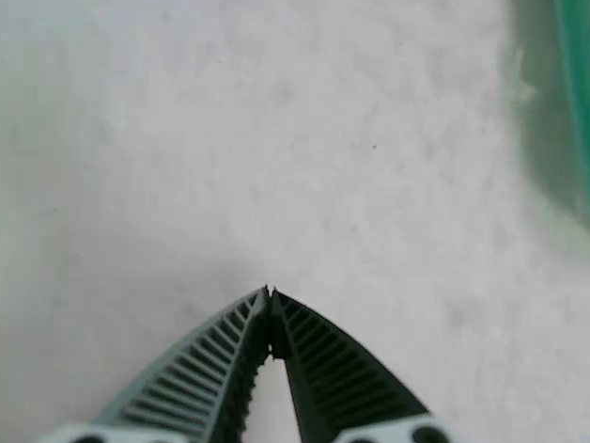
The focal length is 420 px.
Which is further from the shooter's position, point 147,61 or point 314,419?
point 147,61

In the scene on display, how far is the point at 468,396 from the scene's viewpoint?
0.441ft

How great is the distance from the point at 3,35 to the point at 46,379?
12.5 centimetres

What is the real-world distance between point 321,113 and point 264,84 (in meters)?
0.02

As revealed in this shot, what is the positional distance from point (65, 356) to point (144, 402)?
7.5 centimetres

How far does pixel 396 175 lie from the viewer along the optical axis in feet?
0.47

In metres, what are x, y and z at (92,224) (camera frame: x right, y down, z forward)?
(-0.069, 0.001, 0.146)

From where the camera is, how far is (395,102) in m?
0.15

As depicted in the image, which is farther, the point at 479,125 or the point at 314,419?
the point at 479,125

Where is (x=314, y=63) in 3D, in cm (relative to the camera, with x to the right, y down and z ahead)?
(0.7, -5.6, 15.0)

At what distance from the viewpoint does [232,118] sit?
0.15 metres

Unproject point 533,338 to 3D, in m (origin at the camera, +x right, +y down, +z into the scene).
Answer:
(0.076, 0.037, 0.137)

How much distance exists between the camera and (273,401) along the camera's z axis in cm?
13.7

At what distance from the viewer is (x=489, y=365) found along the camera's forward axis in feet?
0.45

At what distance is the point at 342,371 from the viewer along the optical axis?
0.09 metres

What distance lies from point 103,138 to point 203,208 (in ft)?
0.14

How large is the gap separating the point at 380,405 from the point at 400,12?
0.427ft

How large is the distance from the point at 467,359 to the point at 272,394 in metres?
0.06

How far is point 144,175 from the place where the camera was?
0.15m

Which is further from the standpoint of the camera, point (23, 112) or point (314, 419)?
point (23, 112)

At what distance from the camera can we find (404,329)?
13.7cm
